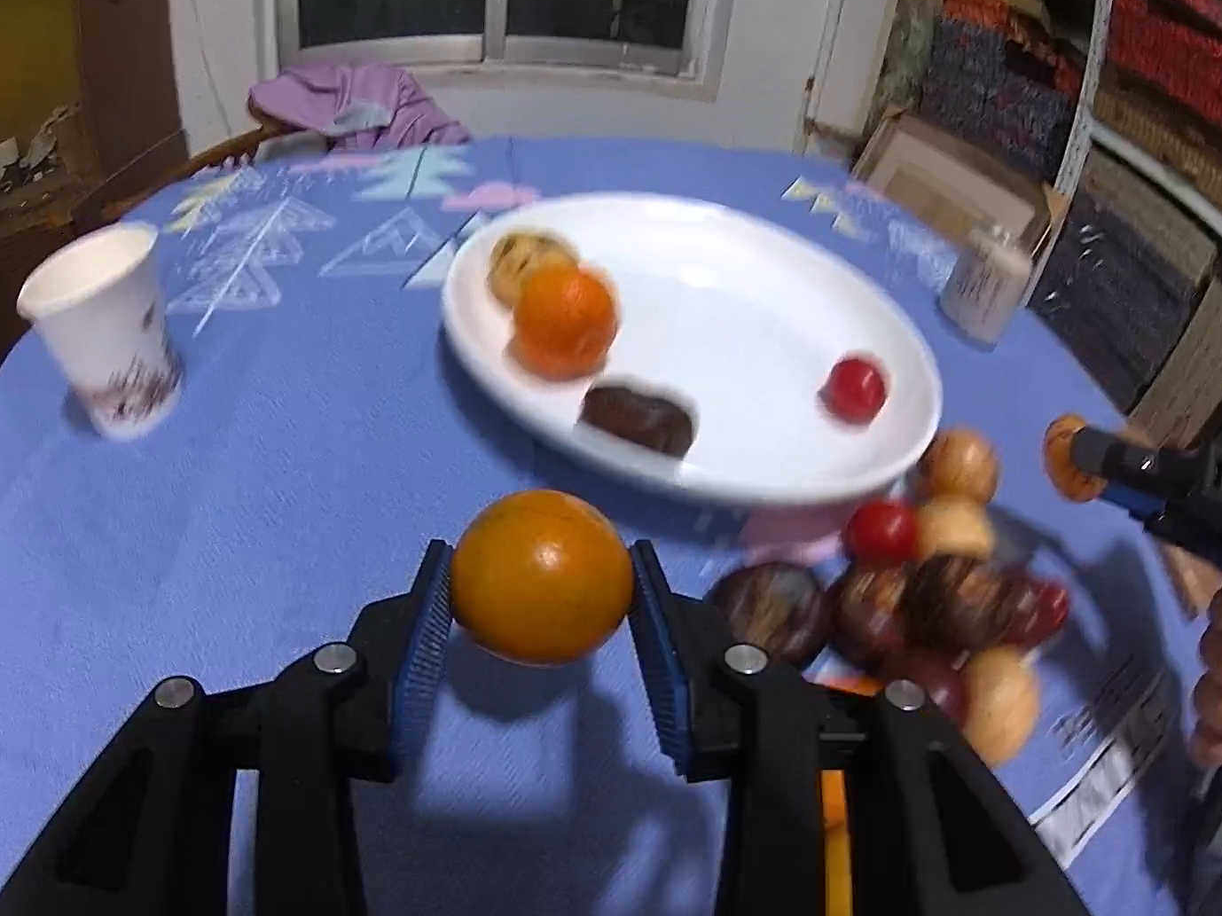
(1) Which direction word would mislead someone about where the big orange at x=544, y=583 is relative to the paper cup, right or left?
Solution: left
(2) If you widened the canvas to add room next to the big orange at x=544, y=583 on the side away from the paper cup, which edge would you extend, right or left?
Solution: right
(3) If both were identical tools, which would look smaller to this wrist camera, the paper cup or the big orange at x=544, y=583?
Solution: the paper cup
(4) Assuming identical actual sizes, which would cover fewer pixels: the paper cup or the big orange at x=544, y=583?
Solution: the paper cup
